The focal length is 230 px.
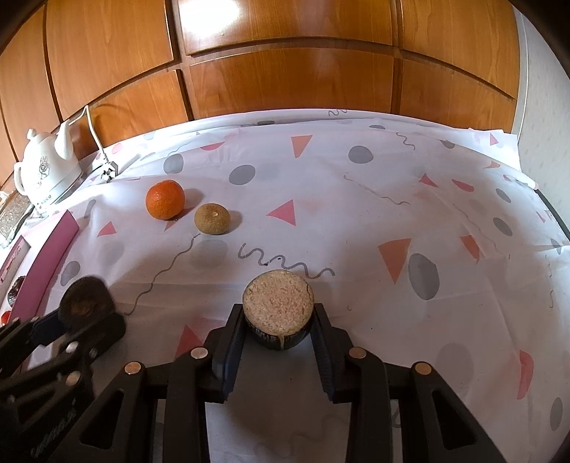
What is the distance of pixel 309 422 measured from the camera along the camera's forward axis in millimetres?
76

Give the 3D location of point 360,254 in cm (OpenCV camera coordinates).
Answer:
(5.2, 1.6, 15.0)

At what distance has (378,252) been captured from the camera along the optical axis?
150mm

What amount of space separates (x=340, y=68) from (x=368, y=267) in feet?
1.170

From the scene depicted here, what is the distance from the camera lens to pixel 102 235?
18.3cm

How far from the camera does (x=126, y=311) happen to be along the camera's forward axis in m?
0.122

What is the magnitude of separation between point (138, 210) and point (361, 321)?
0.238 metres

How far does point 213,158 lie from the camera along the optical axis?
257mm

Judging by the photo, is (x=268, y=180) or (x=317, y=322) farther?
(x=268, y=180)

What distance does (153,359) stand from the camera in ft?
0.324

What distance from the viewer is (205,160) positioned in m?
0.257

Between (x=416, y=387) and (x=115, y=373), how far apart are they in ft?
0.513

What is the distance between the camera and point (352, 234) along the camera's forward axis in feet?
0.544

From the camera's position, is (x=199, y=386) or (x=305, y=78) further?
(x=305, y=78)

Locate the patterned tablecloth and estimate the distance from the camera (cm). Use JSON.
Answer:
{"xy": [356, 214], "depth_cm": 18.2}

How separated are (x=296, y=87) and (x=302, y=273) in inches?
13.58

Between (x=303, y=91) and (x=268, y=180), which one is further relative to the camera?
(x=303, y=91)

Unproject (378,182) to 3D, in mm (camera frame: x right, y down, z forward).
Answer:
(97, -52, 218)
